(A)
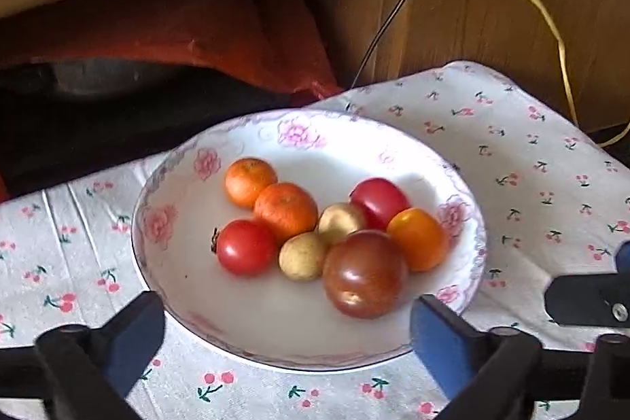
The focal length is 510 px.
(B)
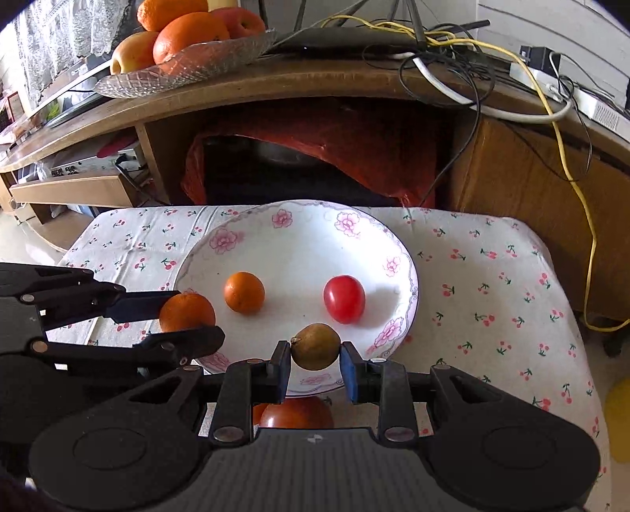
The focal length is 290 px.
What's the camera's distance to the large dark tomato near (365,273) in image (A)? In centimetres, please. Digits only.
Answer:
21.8
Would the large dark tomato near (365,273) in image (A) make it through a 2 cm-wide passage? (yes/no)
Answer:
no
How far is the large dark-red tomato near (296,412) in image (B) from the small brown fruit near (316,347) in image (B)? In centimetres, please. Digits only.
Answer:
4.1
